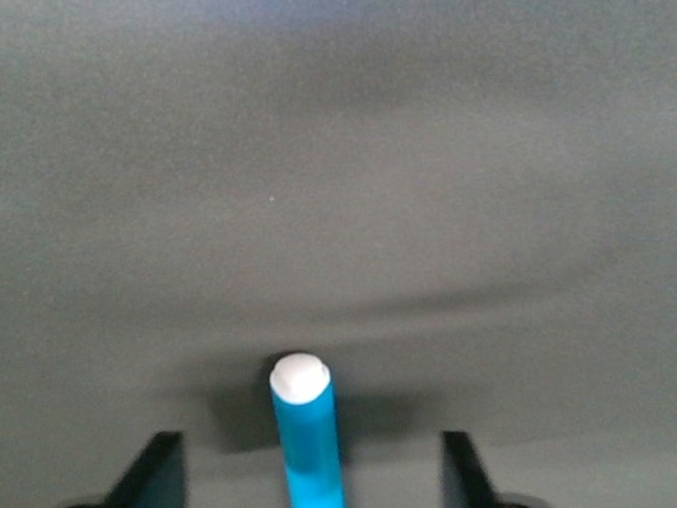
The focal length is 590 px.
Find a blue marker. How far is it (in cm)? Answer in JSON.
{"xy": [299, 376], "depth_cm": 14.1}
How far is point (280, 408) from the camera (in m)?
0.144
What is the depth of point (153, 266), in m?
0.134
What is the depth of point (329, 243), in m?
0.132
